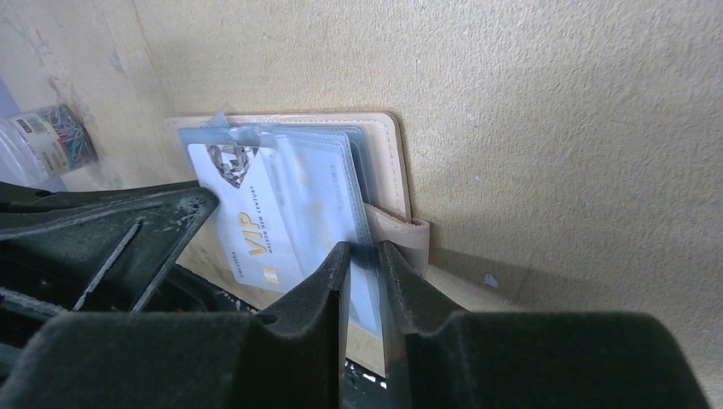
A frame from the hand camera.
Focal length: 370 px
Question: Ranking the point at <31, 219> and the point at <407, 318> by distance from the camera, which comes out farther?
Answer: the point at <31, 219>

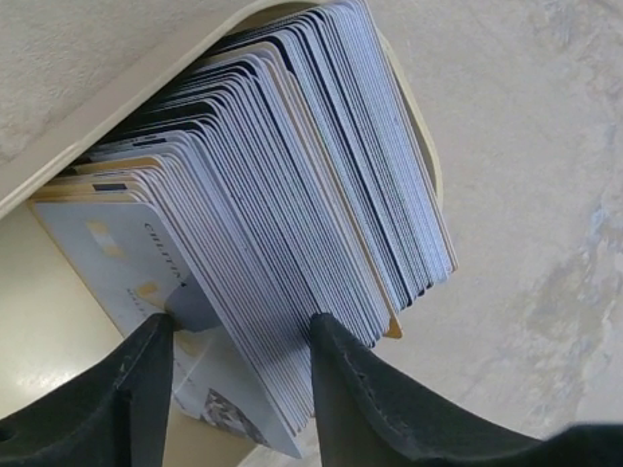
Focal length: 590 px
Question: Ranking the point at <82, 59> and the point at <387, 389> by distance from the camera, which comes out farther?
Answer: the point at <82, 59>

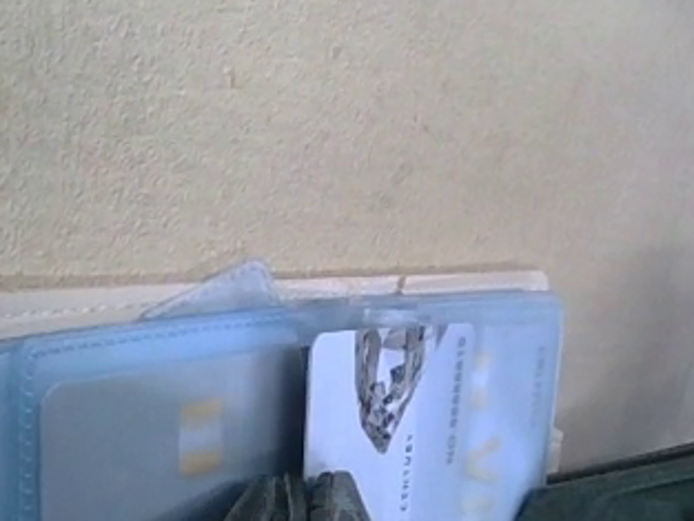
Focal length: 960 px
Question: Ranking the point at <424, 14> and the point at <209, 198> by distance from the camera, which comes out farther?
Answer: the point at <424, 14>

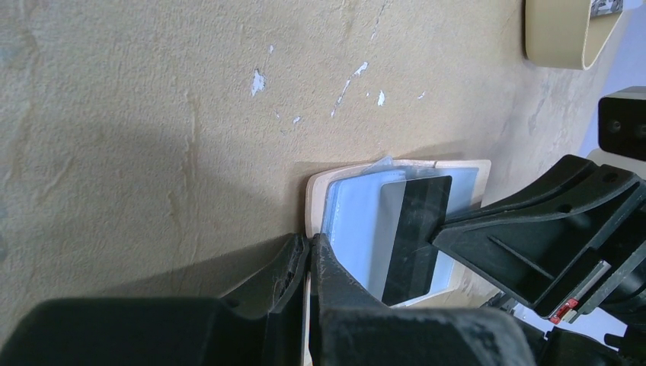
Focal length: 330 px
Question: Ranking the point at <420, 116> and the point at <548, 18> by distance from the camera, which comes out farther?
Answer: the point at <548, 18>

